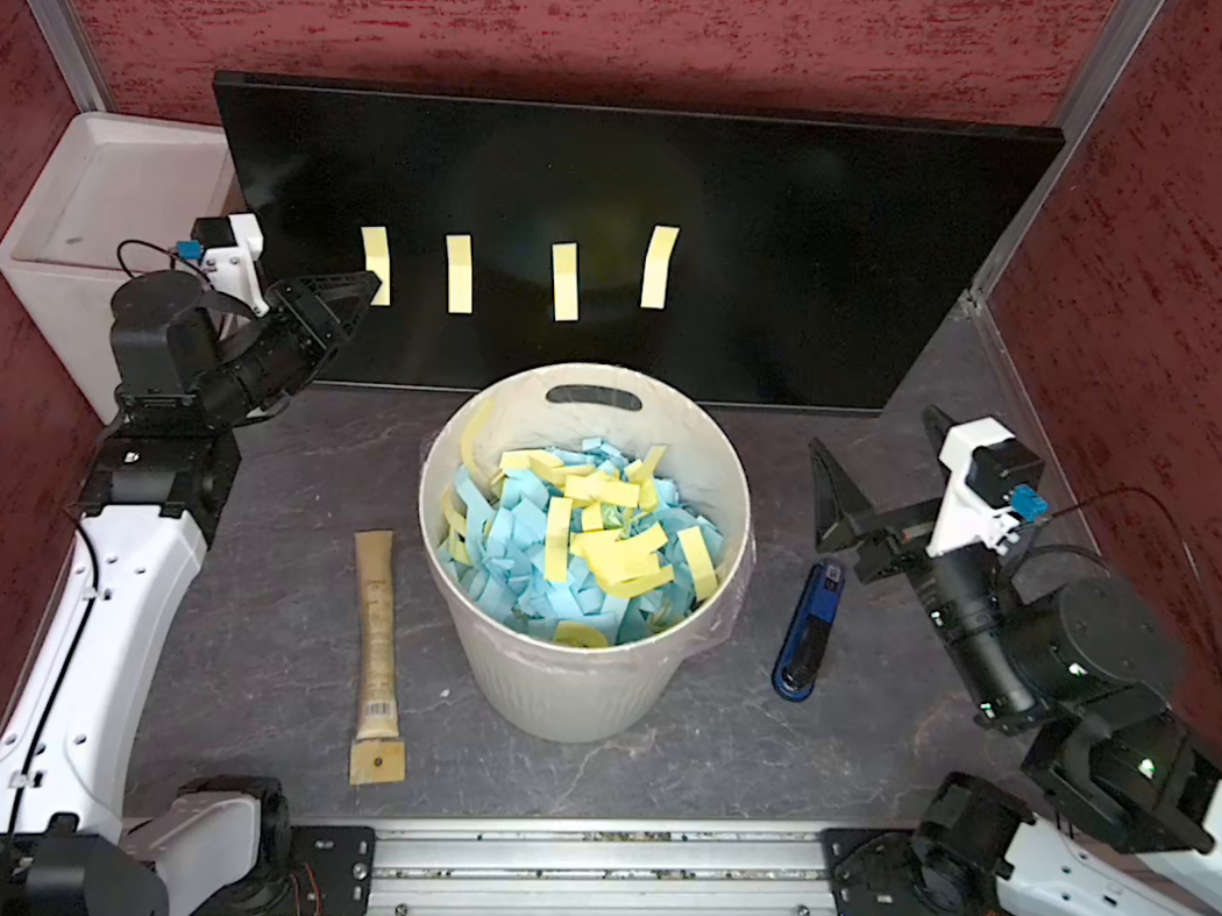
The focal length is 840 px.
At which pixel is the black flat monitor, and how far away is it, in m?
(781, 261), 1.157 m
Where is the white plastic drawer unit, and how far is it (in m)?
(109, 206), 0.966 m
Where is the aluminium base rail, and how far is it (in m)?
(431, 875), 0.761 m
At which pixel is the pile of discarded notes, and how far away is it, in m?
(584, 542), 0.701 m
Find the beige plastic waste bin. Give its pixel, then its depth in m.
(553, 690), 0.687 m
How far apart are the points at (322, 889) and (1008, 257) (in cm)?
115.8
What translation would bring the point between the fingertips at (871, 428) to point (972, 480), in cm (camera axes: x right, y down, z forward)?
1.5, 2.0, -11.9
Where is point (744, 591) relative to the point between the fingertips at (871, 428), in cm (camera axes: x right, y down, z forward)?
-8.9, 12.7, 2.0
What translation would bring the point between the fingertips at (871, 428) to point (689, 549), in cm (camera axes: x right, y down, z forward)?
-11.8, 11.3, 9.6
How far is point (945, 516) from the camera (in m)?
0.525
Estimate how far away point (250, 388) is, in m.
0.611
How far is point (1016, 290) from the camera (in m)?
1.200
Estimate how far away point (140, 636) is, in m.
0.470
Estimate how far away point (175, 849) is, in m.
0.530
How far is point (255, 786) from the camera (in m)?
0.665
